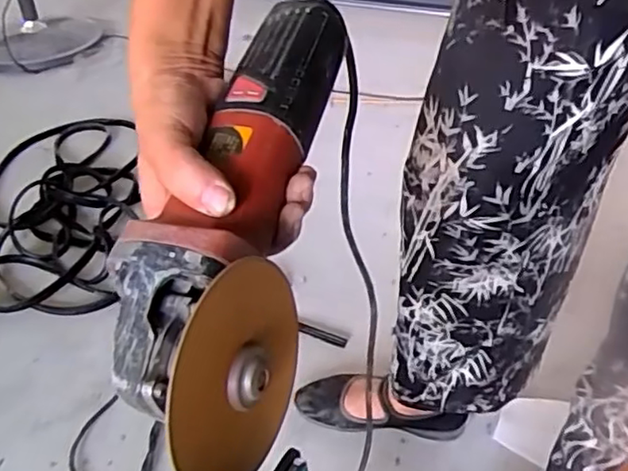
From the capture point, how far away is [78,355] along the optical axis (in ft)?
3.608

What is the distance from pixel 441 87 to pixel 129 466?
2.352 feet

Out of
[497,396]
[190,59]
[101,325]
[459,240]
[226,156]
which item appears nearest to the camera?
[226,156]

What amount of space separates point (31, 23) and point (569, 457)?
6.928 ft

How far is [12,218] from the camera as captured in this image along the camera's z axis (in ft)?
4.319

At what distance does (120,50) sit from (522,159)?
1.903 m

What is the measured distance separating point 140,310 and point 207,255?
0.038 metres

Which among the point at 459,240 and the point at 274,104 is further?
the point at 459,240

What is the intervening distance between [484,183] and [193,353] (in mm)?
390

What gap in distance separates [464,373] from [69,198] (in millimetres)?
976

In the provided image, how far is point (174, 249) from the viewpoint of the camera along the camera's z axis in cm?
28.6

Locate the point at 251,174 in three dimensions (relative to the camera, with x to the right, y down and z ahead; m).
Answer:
(-0.032, -0.031, 0.321)

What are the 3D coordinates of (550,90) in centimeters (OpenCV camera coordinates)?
(18.7, -11.5, 49.8)

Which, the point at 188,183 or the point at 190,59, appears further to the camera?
the point at 190,59

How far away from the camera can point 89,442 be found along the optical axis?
959 millimetres

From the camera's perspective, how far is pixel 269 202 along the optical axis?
1.090 feet

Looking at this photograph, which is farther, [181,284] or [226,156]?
[226,156]

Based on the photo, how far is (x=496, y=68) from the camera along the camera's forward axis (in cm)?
50.2

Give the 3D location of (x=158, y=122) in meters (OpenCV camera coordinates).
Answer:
(-0.081, -0.059, 0.325)

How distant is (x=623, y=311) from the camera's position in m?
0.490

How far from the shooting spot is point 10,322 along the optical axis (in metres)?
1.173

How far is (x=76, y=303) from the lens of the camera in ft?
3.952

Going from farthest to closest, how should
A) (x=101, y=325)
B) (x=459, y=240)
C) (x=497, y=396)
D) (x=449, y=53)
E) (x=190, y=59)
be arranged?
(x=101, y=325) > (x=497, y=396) > (x=459, y=240) > (x=449, y=53) > (x=190, y=59)
